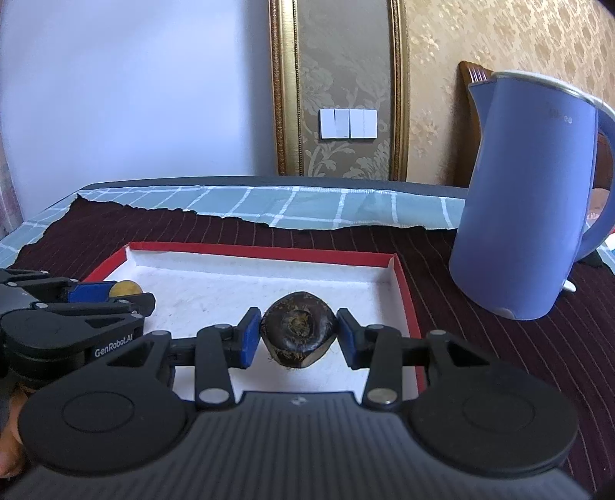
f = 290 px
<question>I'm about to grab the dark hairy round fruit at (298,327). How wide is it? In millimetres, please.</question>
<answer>35</answer>
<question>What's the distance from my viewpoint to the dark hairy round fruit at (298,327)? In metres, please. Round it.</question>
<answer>0.13</answer>
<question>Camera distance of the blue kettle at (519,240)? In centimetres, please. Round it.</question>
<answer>20</answer>
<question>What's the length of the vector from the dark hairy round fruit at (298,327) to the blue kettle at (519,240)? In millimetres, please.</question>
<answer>216</answer>
